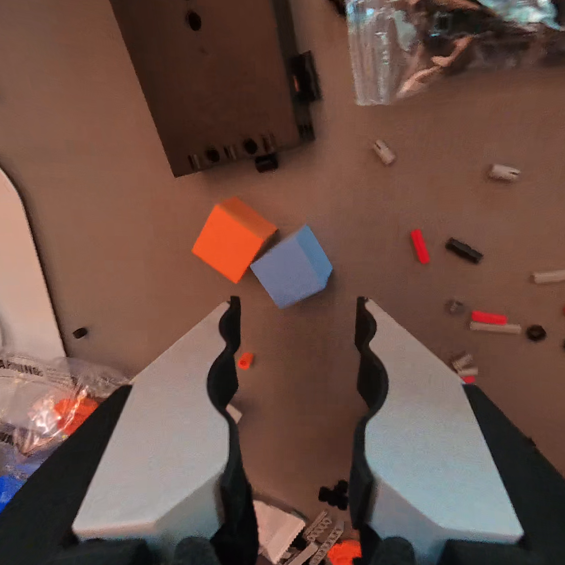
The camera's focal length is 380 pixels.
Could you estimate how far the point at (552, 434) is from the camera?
0.197 m.
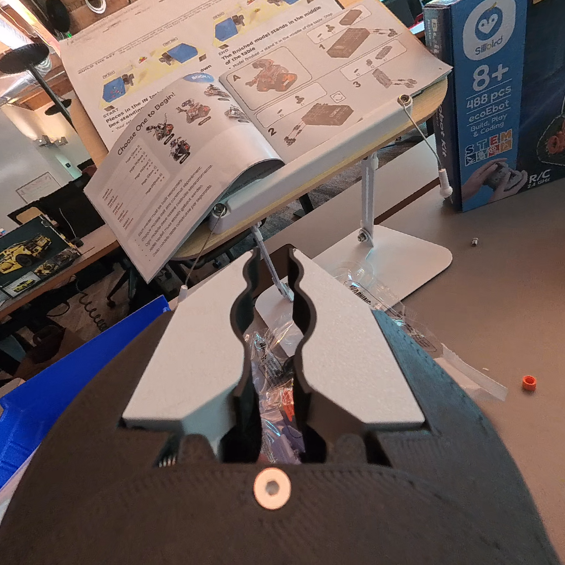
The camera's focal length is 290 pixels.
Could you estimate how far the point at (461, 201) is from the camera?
0.390 m.
